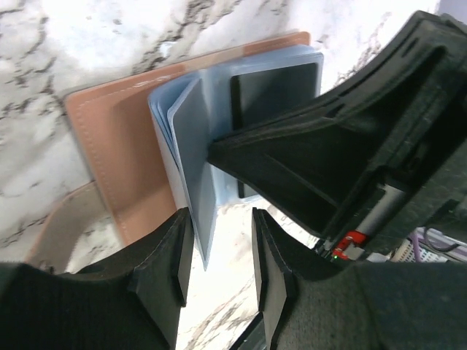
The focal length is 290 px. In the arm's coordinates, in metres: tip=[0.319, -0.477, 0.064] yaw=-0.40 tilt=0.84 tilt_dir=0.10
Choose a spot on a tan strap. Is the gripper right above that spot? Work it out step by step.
Tan strap: pixel (82, 208)
Spot straight below the gripper: (202, 202)
Error right in the image ≈ -0.054 m
Error up in the image ≈ 0.010 m (measured in the arm's xy plane; from this camera angle, the point appears below the landing spot)
Image right, in the arm's axes = (cos(yaw), sin(yaw)) = (cos(-0.40), sin(-0.40)) = (0.921, -0.389)
Image up, in the arm's axes = (-sin(yaw), cos(yaw)) = (0.389, 0.921)
Move = error right × image right + error up × image up = -0.054 × (0.921, -0.389) + 0.010 × (0.389, 0.921) = (-0.046, 0.030) m
New position = tip + move = (0.319, -0.477) + (-0.046, 0.030) = (0.273, -0.447) m
Distance to move = √((-0.046)² + 0.030²) = 0.055 m
Lined up (within 0.02 m)? 0.055 ≥ 0.02, so no
